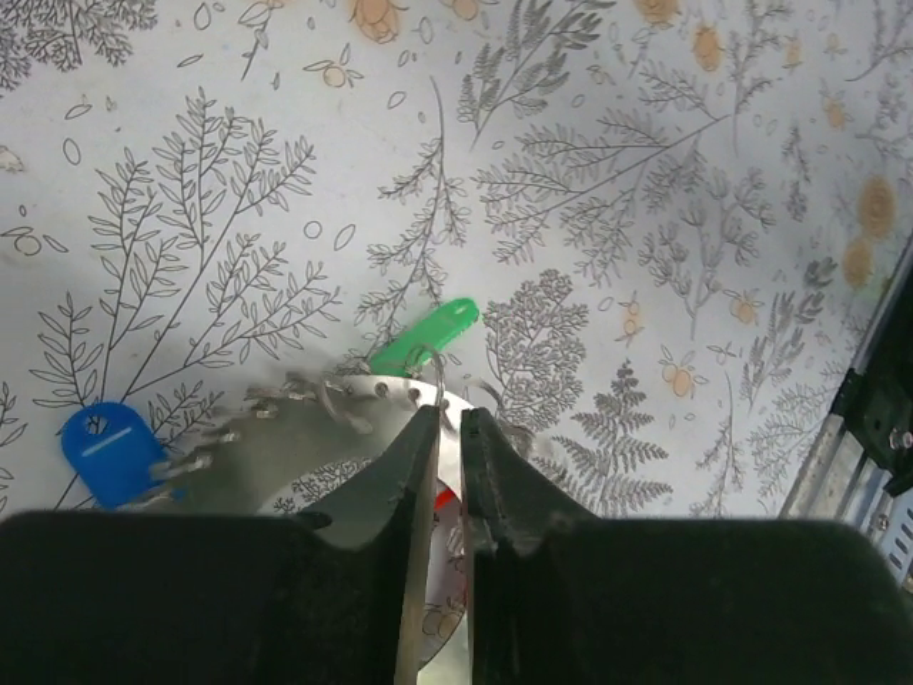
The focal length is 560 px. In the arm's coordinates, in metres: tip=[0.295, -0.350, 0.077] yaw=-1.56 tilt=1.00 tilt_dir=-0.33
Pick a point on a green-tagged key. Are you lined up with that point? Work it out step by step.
Green-tagged key: at (407, 353)
Where the gripper would land, going straight down: (379, 407)
Error right in the picture ~ 0.011 m
Error up in the picture ~ 0.019 m
Picture right, in the arm's axes = (cos(yaw), sin(yaw)) = (cos(-1.56), sin(-1.56)) = (0.011, -1.000)
Picture up, in the arm's axes = (-sin(yaw), cos(yaw)) = (1.000, 0.011)
Move = error right * picture right + error up * picture up = 0.011 * (0.011, -1.000) + 0.019 * (1.000, 0.011) = (0.019, -0.011) m
New position = tip + move = (0.295, -0.350) + (0.019, -0.011) = (0.314, -0.361) m
Length of the move = sqrt(0.019**2 + (-0.011)**2) = 0.022 m
Lined up (within 0.02 m)? 0.022 >= 0.02, so no
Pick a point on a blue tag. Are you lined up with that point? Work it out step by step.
Blue tag: at (111, 460)
Where the gripper would land, going straight down: (379, 407)
Error right in the picture ~ -0.082 m
Error up in the picture ~ -0.014 m
Picture right, in the arm's axes = (cos(yaw), sin(yaw)) = (cos(-1.56), sin(-1.56)) = (0.011, -1.000)
Picture up, in the arm's axes = (-sin(yaw), cos(yaw)) = (1.000, 0.011)
Move = error right * picture right + error up * picture up = -0.082 * (0.011, -1.000) + (-0.014) * (1.000, 0.011) = (-0.015, 0.082) m
New position = tip + move = (0.295, -0.350) + (-0.015, 0.082) = (0.280, -0.268) m
Length of the move = sqrt((-0.015)**2 + 0.082**2) = 0.083 m
Lined up (within 0.02 m)? 0.083 >= 0.02, so no
